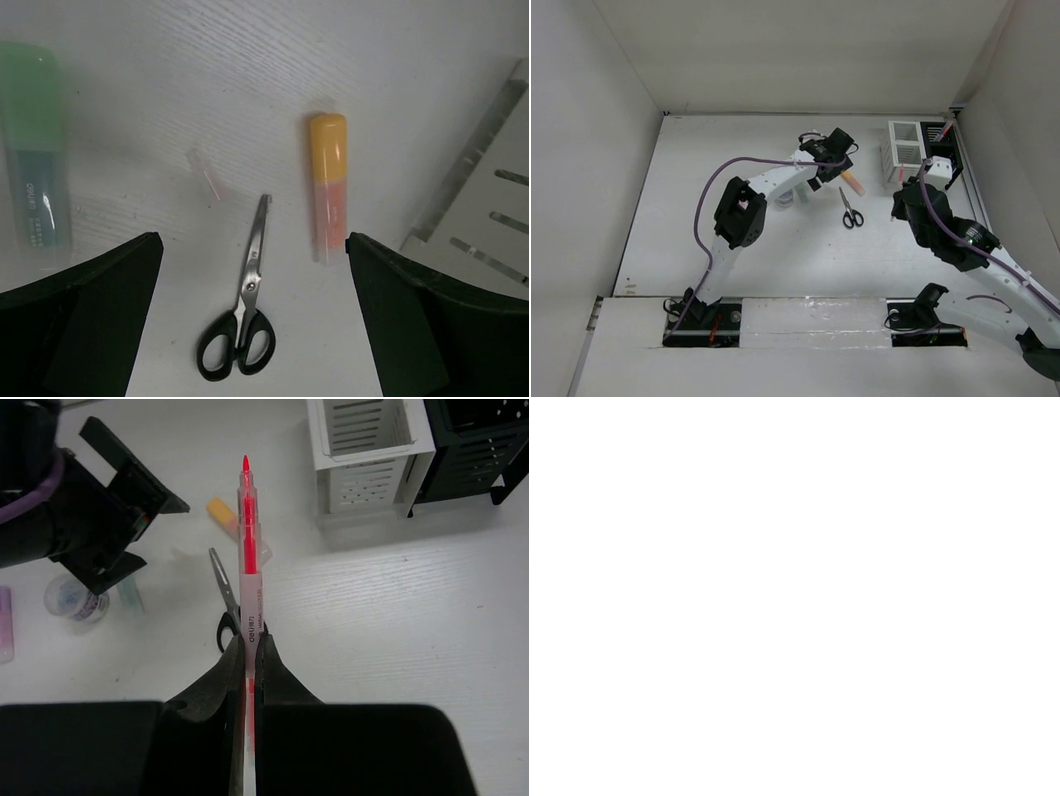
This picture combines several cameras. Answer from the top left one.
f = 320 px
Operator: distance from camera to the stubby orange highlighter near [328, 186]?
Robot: About 219 millimeters.
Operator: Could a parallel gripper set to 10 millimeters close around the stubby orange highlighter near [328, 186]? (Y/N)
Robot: N.
